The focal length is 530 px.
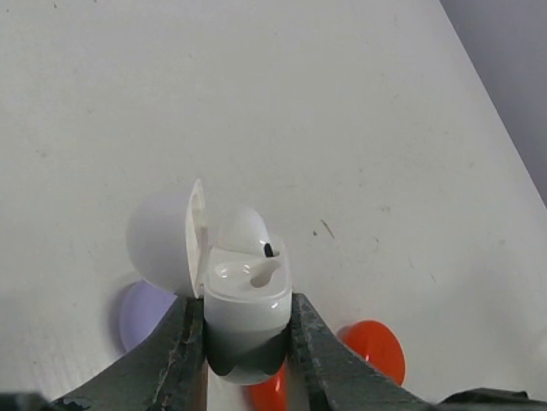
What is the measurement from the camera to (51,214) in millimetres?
239

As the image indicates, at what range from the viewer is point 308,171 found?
1.286 feet

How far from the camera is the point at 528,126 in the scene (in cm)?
77.5

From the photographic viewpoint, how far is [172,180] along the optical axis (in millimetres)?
298

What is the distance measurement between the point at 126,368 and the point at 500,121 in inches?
30.02

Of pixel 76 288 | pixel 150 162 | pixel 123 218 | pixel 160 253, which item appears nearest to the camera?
pixel 160 253

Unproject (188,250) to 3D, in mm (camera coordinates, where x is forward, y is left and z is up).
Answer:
(120, 20, -10)

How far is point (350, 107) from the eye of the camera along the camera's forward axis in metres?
0.477

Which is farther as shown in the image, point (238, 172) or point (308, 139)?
point (308, 139)

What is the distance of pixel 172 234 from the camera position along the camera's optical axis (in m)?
0.120

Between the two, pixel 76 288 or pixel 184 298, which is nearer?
pixel 184 298

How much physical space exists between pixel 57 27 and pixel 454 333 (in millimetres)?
366

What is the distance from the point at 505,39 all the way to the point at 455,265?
1.469ft

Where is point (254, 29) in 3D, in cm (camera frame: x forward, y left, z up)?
(42.5, 1.5, 13.8)

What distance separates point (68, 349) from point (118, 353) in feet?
0.076

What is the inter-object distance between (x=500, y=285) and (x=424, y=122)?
0.185 metres

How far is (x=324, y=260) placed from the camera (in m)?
0.361

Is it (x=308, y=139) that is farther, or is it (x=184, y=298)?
(x=308, y=139)

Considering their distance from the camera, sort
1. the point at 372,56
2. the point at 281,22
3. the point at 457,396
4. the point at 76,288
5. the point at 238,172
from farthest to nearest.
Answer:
the point at 372,56, the point at 281,22, the point at 457,396, the point at 238,172, the point at 76,288

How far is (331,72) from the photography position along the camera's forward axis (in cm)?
48.0

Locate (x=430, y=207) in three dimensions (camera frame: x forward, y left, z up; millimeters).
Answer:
(502, -146, -3)

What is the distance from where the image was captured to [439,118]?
23.96 inches

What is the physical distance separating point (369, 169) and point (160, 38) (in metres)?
0.204
